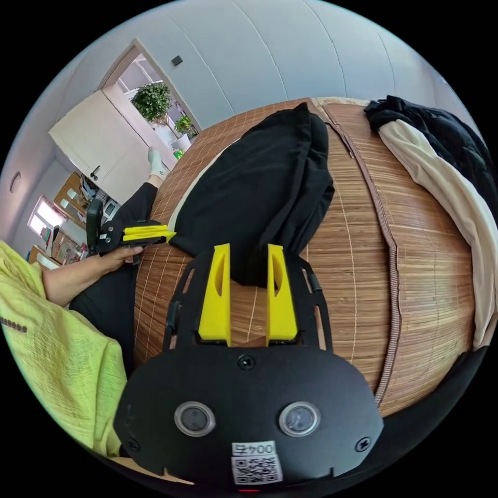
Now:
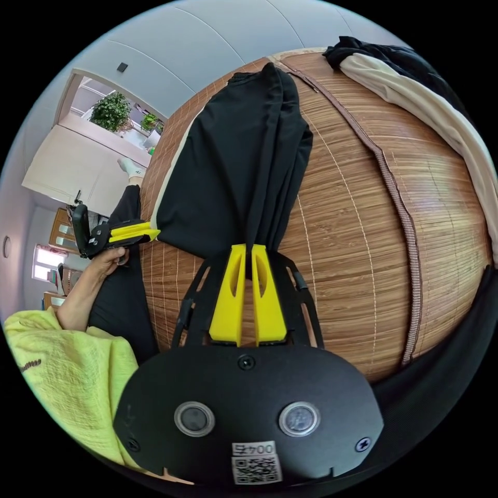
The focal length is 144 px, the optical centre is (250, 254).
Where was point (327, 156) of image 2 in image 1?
[345, 238]
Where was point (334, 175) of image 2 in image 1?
[345, 261]
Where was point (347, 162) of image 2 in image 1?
[361, 249]
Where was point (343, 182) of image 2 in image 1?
[351, 270]
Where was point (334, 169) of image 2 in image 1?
[347, 254]
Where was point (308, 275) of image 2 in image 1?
hidden
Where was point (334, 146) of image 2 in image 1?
[354, 228]
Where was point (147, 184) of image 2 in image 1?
[165, 189]
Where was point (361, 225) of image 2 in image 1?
[355, 317]
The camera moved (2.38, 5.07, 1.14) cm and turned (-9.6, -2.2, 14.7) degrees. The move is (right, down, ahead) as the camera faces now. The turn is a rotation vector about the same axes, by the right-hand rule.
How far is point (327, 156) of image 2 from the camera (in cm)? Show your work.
Same point in image 1: (345, 238)
Lens distortion: too large to triangulate
Estimated depth ≈ 16.6 cm
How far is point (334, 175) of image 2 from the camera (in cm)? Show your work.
Same point in image 1: (345, 261)
Lens distortion: too large to triangulate
Estimated depth ≈ 16.0 cm
